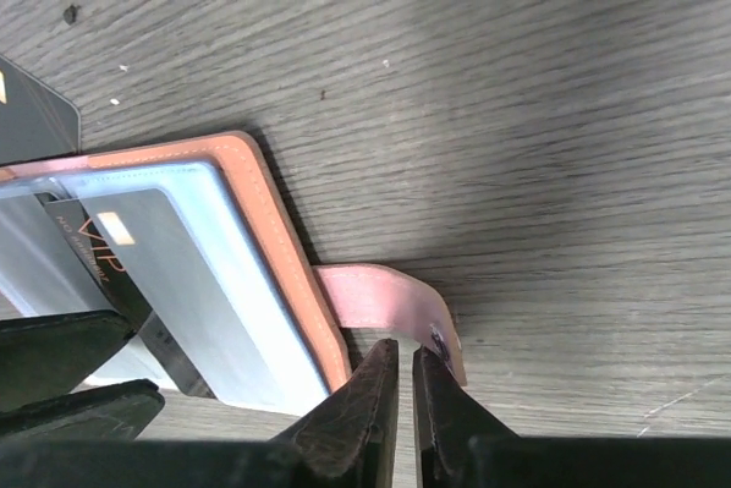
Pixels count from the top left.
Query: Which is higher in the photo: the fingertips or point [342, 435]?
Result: the fingertips
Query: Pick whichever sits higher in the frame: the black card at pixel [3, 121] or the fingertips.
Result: the black card at pixel [3, 121]
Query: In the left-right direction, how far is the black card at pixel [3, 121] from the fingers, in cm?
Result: left: 12.0 cm
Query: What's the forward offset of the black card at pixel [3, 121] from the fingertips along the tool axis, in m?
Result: 0.057 m
